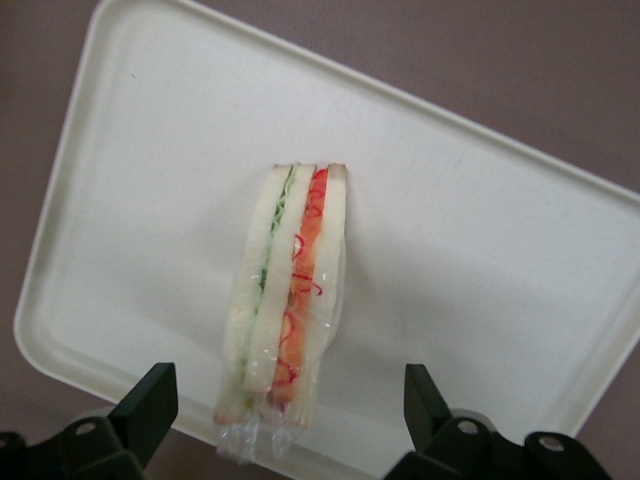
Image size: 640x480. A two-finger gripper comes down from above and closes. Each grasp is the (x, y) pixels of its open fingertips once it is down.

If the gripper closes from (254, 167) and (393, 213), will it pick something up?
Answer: No

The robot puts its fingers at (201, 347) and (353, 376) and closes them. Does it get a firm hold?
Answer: Yes

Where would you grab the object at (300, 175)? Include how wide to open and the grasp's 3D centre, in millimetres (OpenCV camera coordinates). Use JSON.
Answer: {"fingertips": [[199, 296], [360, 347]], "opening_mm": 85, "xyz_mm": [-22, 39, 196]}

